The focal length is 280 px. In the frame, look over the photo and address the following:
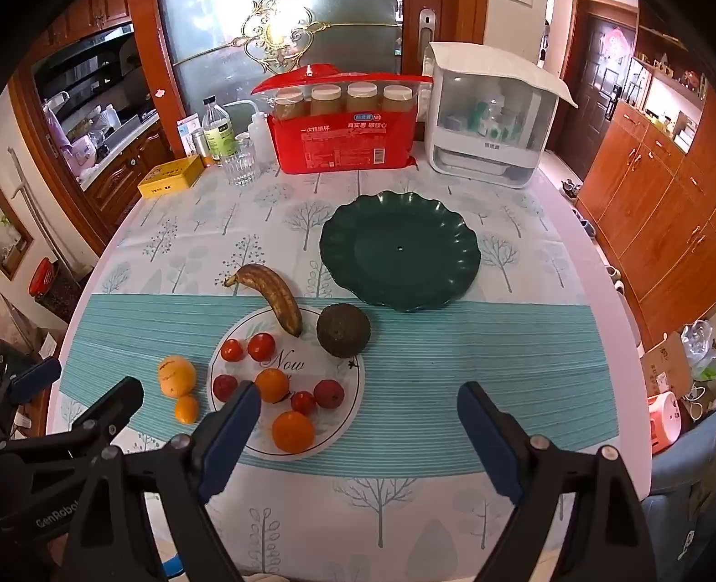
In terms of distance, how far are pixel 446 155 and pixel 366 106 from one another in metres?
0.20

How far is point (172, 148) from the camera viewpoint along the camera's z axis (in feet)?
2.11

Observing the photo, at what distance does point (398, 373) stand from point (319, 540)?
0.22 metres

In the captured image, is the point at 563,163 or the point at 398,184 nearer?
the point at 398,184

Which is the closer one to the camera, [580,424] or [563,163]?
[580,424]

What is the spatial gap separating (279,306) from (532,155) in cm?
57.1

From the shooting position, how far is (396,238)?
0.44 meters

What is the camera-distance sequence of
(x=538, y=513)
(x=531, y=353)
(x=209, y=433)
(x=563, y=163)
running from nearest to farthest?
1. (x=538, y=513)
2. (x=209, y=433)
3. (x=531, y=353)
4. (x=563, y=163)

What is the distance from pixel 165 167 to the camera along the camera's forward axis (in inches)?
23.15

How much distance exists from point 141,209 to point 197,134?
24.9 cm

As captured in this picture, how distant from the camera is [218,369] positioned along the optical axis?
325 millimetres

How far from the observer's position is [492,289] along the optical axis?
1.271 feet

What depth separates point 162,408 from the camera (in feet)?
0.94

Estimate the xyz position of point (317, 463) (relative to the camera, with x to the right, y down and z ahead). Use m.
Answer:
(-0.045, 0.189, 0.262)

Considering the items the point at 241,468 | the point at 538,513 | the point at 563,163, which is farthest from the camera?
the point at 563,163

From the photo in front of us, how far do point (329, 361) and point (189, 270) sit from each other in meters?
0.30

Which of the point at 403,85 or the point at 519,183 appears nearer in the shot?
the point at 403,85

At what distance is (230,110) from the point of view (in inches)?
21.68

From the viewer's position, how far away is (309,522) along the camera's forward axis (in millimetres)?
220

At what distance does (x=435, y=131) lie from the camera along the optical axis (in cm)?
47.6

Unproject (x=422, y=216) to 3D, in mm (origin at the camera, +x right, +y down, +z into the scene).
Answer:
(110, -129, 460)

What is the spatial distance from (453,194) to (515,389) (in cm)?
39.1

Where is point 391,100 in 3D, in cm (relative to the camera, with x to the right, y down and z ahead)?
(6.3, -35.9, 43.3)
